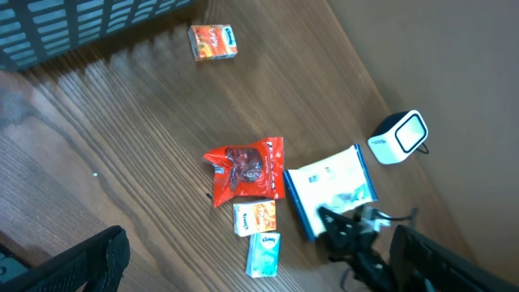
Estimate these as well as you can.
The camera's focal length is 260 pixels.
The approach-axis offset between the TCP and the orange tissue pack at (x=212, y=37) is 400 millimetres.
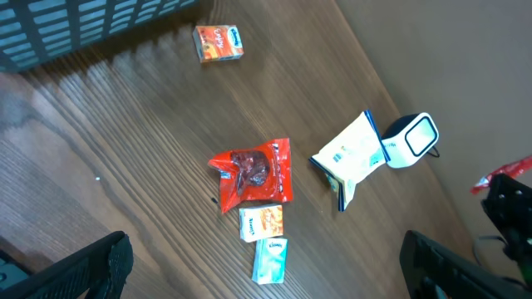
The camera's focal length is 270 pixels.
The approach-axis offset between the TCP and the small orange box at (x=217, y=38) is 400 millimetres.
